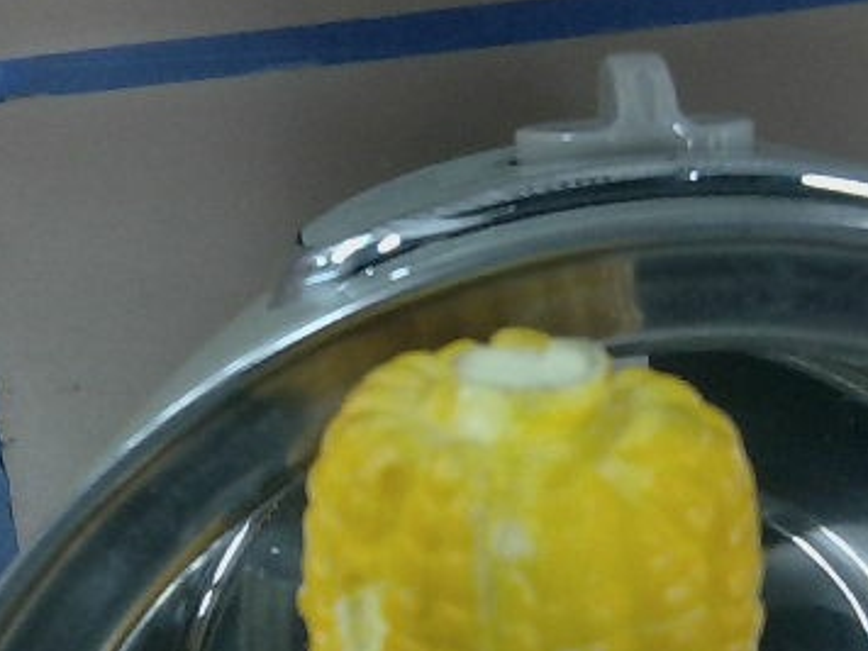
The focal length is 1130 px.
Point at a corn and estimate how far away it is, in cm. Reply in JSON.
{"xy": [530, 593], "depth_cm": 11.7}
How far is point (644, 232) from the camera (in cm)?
14.0
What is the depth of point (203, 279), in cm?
27.2
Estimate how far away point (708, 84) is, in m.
0.265
